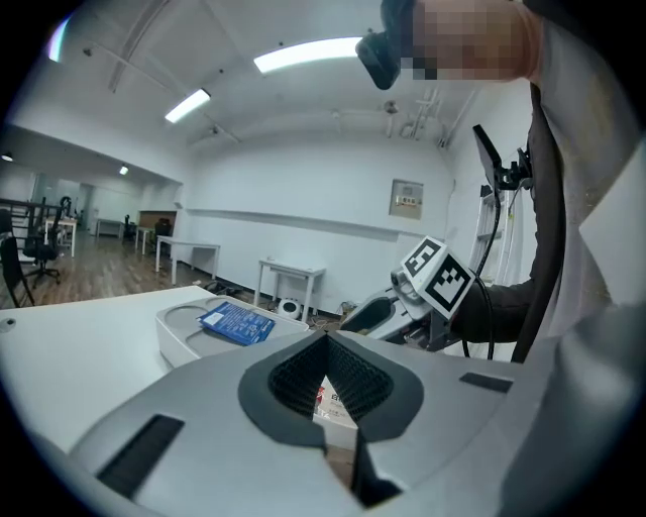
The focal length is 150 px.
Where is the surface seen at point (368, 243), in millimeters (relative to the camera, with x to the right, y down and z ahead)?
(618, -170, 2145)

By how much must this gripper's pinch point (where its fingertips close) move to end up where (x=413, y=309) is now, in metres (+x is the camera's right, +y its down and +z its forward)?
(0.101, 0.014, 0.060)

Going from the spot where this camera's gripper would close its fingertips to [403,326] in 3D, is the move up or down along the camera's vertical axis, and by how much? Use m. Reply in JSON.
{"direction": "down", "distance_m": 0.036}

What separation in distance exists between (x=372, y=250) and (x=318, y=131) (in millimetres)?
2225

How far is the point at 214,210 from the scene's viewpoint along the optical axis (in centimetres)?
278.5

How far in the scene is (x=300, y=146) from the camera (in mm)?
2288

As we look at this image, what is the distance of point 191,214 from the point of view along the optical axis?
3.041 meters

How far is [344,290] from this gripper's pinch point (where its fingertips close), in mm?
2178

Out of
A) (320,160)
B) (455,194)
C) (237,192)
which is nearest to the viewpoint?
(455,194)

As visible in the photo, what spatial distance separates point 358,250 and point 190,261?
3874 mm

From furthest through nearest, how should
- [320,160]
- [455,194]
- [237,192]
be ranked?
[237,192] → [320,160] → [455,194]

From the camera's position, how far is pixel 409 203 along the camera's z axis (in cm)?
192.0

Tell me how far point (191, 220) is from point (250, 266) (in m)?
2.308

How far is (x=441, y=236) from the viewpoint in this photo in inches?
71.17

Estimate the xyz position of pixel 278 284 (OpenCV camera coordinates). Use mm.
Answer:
(-792, 475, 2448)

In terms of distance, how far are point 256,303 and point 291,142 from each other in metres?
2.715

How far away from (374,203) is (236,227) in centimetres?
249.3

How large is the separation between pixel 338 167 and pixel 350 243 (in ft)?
3.929

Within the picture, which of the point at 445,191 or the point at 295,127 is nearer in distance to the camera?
the point at 445,191

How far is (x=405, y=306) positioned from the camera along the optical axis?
183 mm

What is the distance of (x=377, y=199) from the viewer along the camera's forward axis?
6.638 feet

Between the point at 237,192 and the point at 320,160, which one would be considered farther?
the point at 237,192

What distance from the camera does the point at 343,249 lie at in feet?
7.312

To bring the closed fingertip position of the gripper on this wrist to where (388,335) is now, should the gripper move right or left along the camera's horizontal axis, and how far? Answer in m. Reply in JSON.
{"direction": "right", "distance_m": 0.072}

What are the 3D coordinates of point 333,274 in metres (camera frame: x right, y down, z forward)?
(0.115, 0.276, 2.261)

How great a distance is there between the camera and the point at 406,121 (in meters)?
1.619

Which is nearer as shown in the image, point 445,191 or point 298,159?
point 445,191
